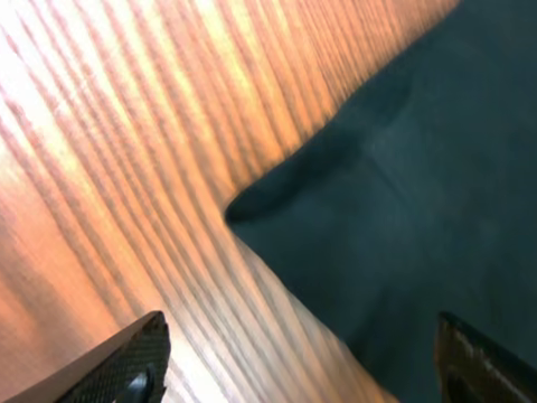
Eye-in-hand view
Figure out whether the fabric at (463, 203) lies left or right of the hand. right
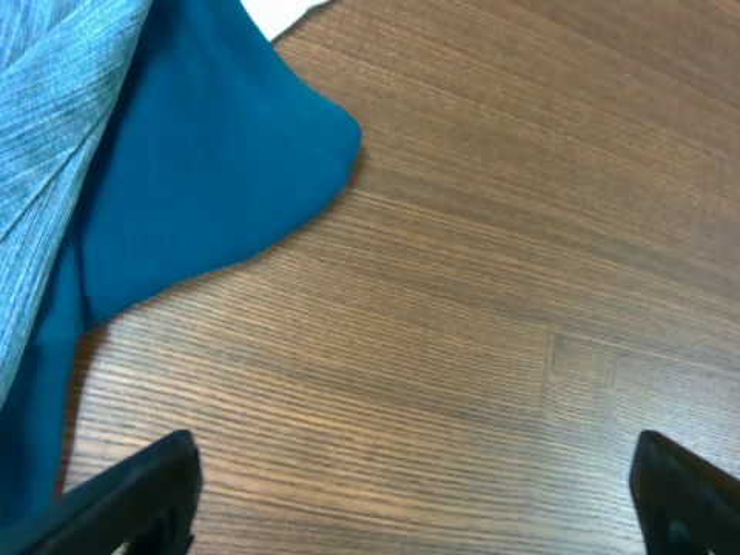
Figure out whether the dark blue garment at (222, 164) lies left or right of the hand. left
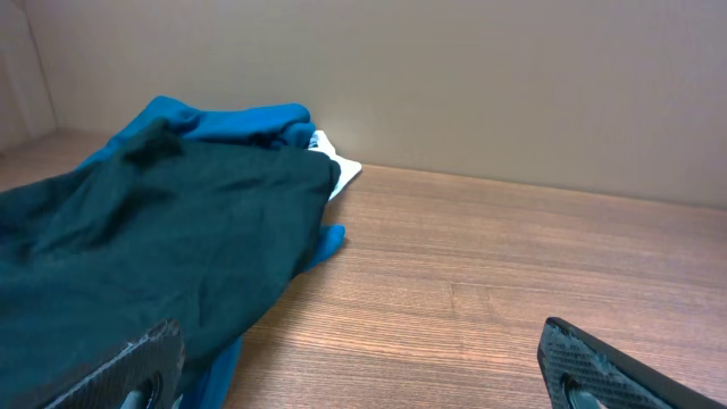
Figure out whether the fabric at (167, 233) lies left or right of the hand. left
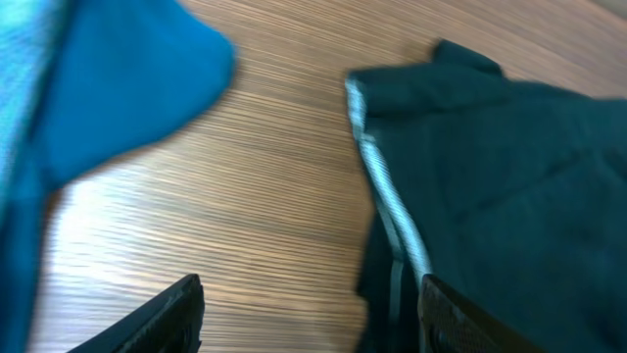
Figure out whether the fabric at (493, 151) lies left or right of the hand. right
